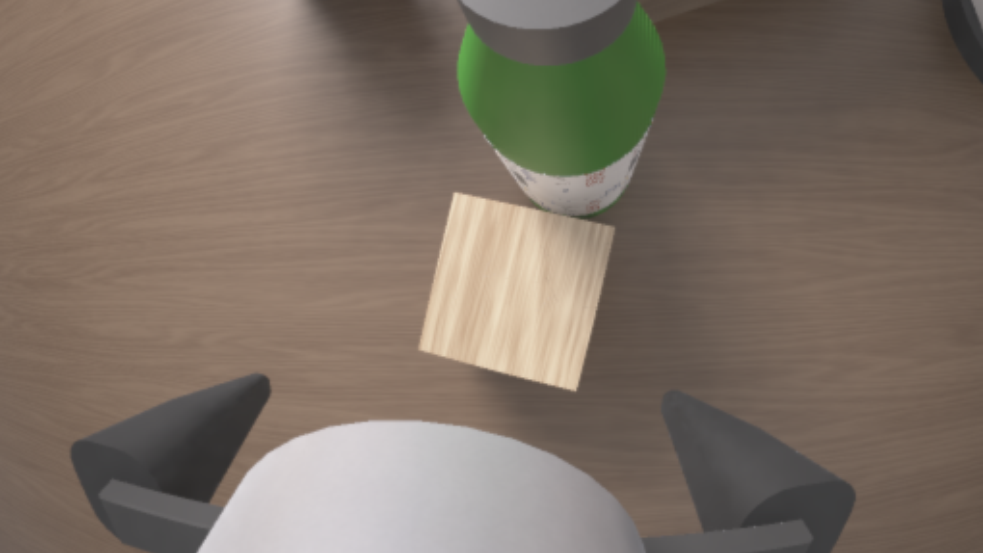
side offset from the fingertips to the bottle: right by 0.02 metres
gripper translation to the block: right by 0.01 metres; up by 0.01 metres; forward by 0.04 metres
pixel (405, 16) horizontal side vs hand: left
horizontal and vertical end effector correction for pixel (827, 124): right by 0.15 metres; up by 0.07 metres
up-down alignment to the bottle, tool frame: up by 0.08 metres
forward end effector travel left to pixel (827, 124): 0.10 metres
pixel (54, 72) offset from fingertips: left by 0.33 metres; up by 0.13 metres; forward by 0.19 metres
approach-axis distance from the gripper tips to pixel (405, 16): 0.14 metres
